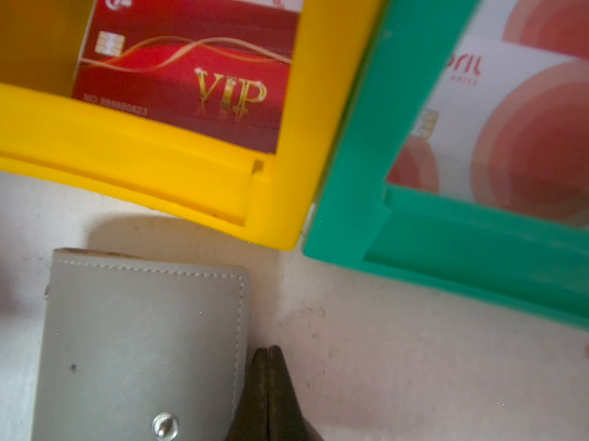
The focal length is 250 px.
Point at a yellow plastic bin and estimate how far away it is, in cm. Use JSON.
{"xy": [6, 118], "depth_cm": 6.8}
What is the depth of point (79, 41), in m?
0.103
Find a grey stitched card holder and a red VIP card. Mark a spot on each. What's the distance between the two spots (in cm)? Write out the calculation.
Grey stitched card holder: pixel (144, 339), depth ≈ 8.4 cm
Red VIP card: pixel (185, 63), depth ≈ 9.7 cm
Offset across the image ≈ 9.6 cm
Depth offset = 9.7 - 8.4 = 1.3 cm
Distance = √(offset across the image² + depth offset²) = √(9.6² + 1.3²) = 9.7 cm
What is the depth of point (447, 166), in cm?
8.8
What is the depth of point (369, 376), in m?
0.099
